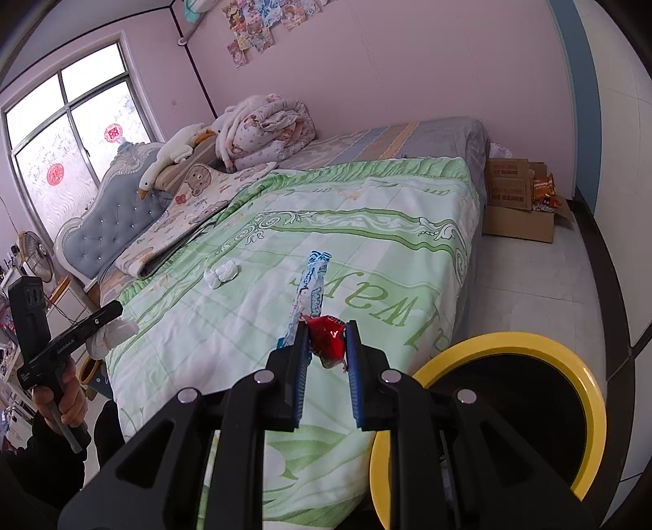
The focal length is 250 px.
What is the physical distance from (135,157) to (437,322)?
7.971ft

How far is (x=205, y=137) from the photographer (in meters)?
1.693

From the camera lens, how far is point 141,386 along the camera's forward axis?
1.070 feet

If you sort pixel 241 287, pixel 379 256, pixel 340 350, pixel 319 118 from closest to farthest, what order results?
pixel 340 350 < pixel 379 256 < pixel 241 287 < pixel 319 118

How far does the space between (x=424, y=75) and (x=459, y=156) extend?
871 millimetres

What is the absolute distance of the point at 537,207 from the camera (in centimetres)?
91.0

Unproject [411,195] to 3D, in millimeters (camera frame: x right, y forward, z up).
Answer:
(196, 551, 164)

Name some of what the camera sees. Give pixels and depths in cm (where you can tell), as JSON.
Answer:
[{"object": "red wrapper", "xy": [328, 343], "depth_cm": 12.1}, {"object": "long blue-white wrapper", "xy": [310, 285], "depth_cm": 15.5}, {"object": "yellow-rimmed bin", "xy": [505, 408]}]

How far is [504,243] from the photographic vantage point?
40.94 inches

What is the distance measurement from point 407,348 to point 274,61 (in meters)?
2.104

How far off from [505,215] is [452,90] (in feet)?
2.524

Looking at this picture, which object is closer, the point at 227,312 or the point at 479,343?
the point at 479,343

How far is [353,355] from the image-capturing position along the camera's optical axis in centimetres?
9.4

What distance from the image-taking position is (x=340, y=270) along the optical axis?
0.423 m

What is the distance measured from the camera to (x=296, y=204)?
755 millimetres

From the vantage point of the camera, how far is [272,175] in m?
1.123

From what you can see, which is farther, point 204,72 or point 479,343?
point 204,72

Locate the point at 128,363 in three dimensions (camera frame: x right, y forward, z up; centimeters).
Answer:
(-44.4, 39.3, -22.1)
